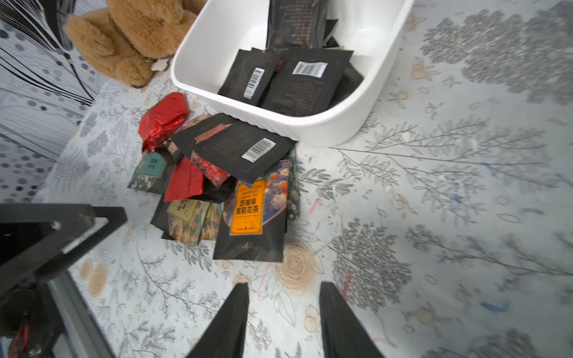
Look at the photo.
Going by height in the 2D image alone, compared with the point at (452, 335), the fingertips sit higher.
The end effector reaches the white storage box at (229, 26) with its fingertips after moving 8 centimetres left, 14 centimetres up and 28 centimetres forward.
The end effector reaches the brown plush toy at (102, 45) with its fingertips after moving 29 centimetres left, 12 centimetres up and 31 centimetres forward.
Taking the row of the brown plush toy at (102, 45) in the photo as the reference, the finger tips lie below it.
